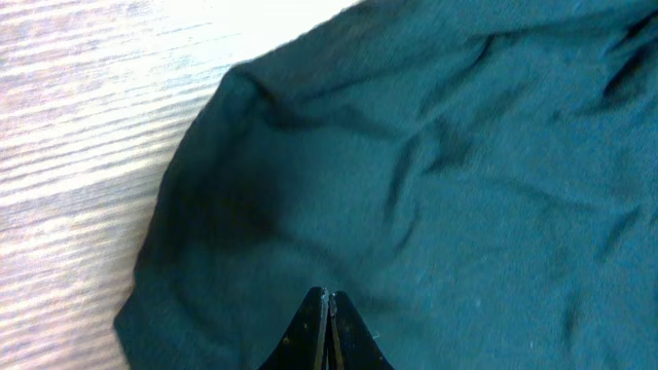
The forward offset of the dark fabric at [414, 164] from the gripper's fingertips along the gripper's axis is 6.5 cm.
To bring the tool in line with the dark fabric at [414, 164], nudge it right.
